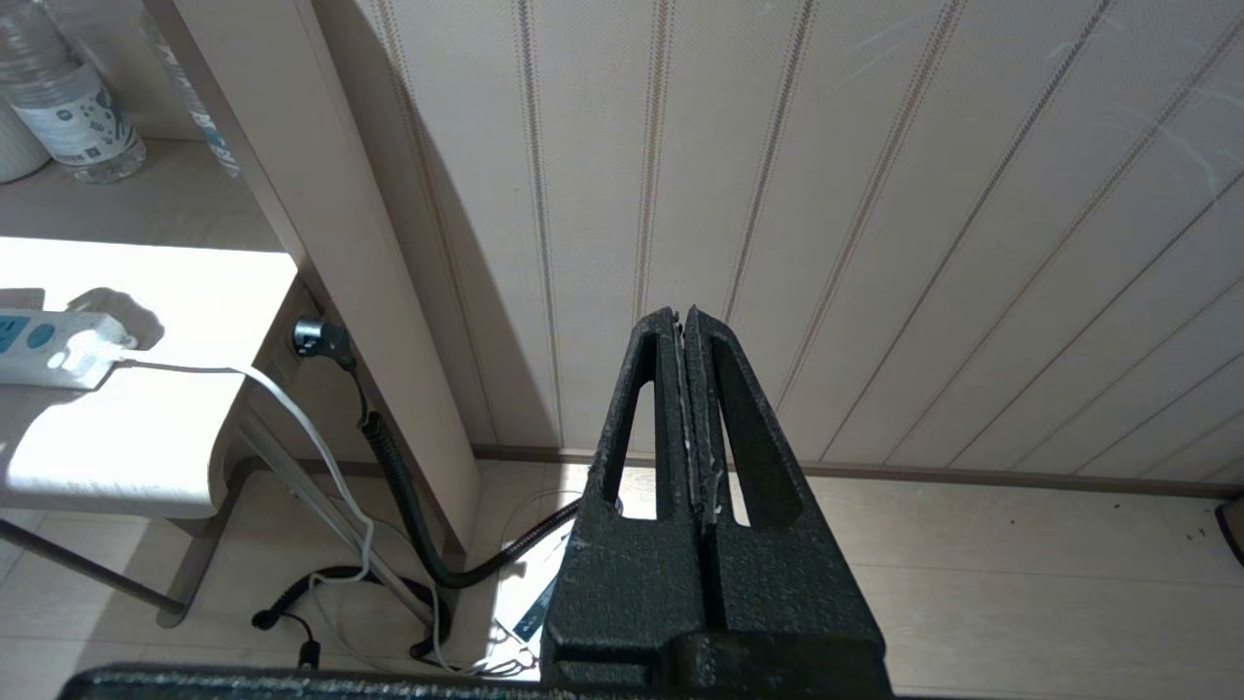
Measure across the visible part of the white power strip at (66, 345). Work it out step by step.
Real size ≈ 5.6 cm
Edges: (64, 387), (68, 312)
Apparent size = √((68 - 64)² + (387 - 312)²) = 75 px
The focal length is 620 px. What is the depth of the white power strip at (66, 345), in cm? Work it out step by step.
Distance from the camera = focal length × real size / apparent size = 620 × 5.6 / 75 = 46.3 cm
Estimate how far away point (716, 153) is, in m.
0.658
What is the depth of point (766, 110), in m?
0.613
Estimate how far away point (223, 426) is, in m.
0.441
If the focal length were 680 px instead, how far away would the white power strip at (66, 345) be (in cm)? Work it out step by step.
Distance from the camera = focal length × real size / apparent size = 680 × 5.6 / 75 = 50.8 cm
